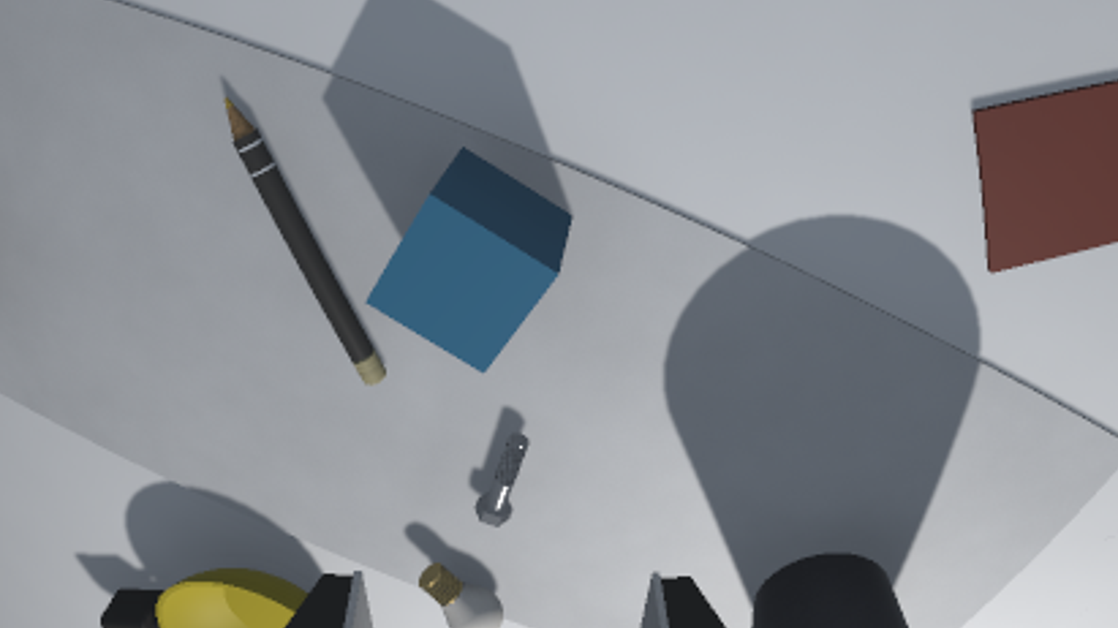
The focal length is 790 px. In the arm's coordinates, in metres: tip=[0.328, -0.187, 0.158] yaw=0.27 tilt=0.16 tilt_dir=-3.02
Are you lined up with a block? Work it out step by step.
Block: pixel (474, 262)
Where the gripper would land: (586, 222)
Gap right in the image: about -0.027 m
Gap up in the image: about 0.003 m
Image right, in the arm's axes = (cos(yaw), sin(yaw)) = (cos(0.27), sin(0.27)) = (0.964, 0.267)
Image up, in the arm's axes = (-sin(yaw), cos(yaw)) = (-0.267, 0.964)
Move = gap right * image right + gap up * image up = -0.027 * (0.964, 0.267) + 0.003 * (-0.267, 0.964) = (-0.027, -0.004) m
Goal = tip + move = (0.328, -0.187) + (-0.027, -0.004) = (0.301, -0.191) m
Distance to move = sqrt((-0.027)^2 + (-0.004)^2) = 0.027 m
Lined up (within 0.02 m)? 0.027 >= 0.02, so no
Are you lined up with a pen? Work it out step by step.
Pen: pixel (303, 246)
Where the gripper would land: (586, 222)
Gap right in the image: about -0.091 m
Gap up in the image: about -0.011 m
Image right, in the arm's axes = (cos(yaw), sin(yaw)) = (cos(0.27), sin(0.27)) = (0.964, 0.267)
Image up, in the arm's axes = (-sin(yaw), cos(yaw)) = (-0.267, 0.964)
Move = gap right * image right + gap up * image up = -0.091 * (0.964, 0.267) + (-0.011) * (-0.267, 0.964) = (-0.085, -0.035) m
Goal = tip + move = (0.328, -0.187) + (-0.085, -0.035) = (0.243, -0.222) m
Distance to move = sqrt((-0.085)^2 + (-0.035)^2) = 0.092 m
Lined up (within 0.02 m)? 0.092 >= 0.02, so no
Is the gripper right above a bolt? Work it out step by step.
Bolt: pixel (501, 482)
Where the gripper would land: (586, 222)
Gap right in the image: about -0.024 m
Gap up in the image: about -0.102 m
Image right, in the arm's axes = (cos(yaw), sin(yaw)) = (cos(0.27), sin(0.27)) = (0.964, 0.267)
Image up, in the arm's axes = (-sin(yaw), cos(yaw)) = (-0.267, 0.964)
Move = gap right * image right + gap up * image up = -0.024 * (0.964, 0.267) + (-0.102) * (-0.267, 0.964) = (0.004, -0.105) m
Goal = tip + move = (0.328, -0.187) + (0.004, -0.105) = (0.332, -0.292) m
Distance to move = sqrt(0.004^2 + (-0.105)^2) = 0.105 m
Lined up (within 0.02 m)? 0.105 >= 0.02, so no
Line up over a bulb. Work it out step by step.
Bulb: pixel (463, 604)
Where the gripper would land: (586, 222)
Gap right in the image: about -0.039 m
Gap up in the image: about -0.169 m
Image right, in the arm's axes = (cos(yaw), sin(yaw)) = (cos(0.27), sin(0.27)) = (0.964, 0.267)
Image up, in the arm's axes = (-sin(yaw), cos(yaw)) = (-0.267, 0.964)
Move = gap right * image right + gap up * image up = -0.039 * (0.964, 0.267) + (-0.169) * (-0.267, 0.964) = (0.008, -0.173) m
Goal = tip + move = (0.328, -0.187) + (0.008, -0.173) = (0.336, -0.360) m
Distance to move = sqrt(0.008^2 + (-0.173)^2) = 0.173 m
Lined up to begin with (within 0.02 m)? 0.173 >= 0.02, so no
